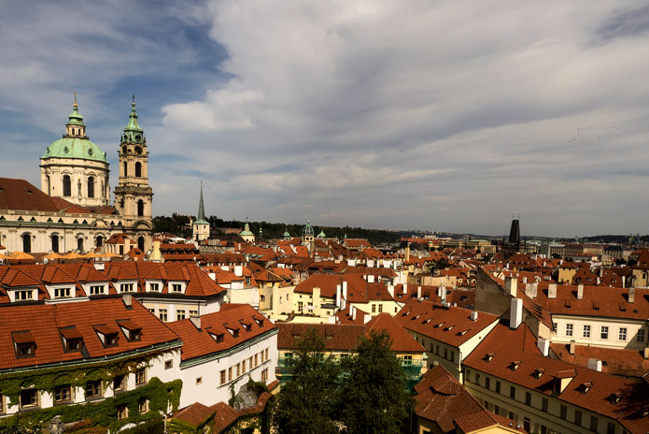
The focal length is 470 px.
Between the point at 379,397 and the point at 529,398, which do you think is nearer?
the point at 379,397

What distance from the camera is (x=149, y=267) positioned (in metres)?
52.4

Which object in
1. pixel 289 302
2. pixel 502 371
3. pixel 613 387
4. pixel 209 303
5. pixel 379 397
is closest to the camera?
pixel 379 397

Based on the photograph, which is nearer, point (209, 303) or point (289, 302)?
point (209, 303)

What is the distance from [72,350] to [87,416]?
4029 mm

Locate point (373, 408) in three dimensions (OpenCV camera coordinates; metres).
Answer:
(2.84, 11.13, 26.95)

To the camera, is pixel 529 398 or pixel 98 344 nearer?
pixel 98 344

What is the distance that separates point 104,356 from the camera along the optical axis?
2941cm

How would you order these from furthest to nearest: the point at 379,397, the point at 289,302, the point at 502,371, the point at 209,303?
the point at 289,302 → the point at 209,303 → the point at 502,371 → the point at 379,397

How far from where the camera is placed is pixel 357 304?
69.0 metres

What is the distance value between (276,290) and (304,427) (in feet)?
132

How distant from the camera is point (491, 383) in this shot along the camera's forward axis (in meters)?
40.6

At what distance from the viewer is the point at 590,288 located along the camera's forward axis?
59047mm

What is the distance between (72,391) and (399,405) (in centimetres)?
1924

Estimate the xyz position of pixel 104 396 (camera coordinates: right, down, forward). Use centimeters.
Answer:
(-1338, 1097, 2911)

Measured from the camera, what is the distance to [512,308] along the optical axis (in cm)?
4554

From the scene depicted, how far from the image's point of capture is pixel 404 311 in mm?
59614

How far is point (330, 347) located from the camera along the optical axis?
4647cm

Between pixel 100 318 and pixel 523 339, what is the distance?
3501cm

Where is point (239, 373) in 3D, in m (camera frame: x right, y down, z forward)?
(-6.85, 12.79, 38.28)

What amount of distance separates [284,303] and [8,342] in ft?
135

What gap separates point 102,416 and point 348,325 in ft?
92.3

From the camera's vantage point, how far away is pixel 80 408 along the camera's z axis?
91.6 ft
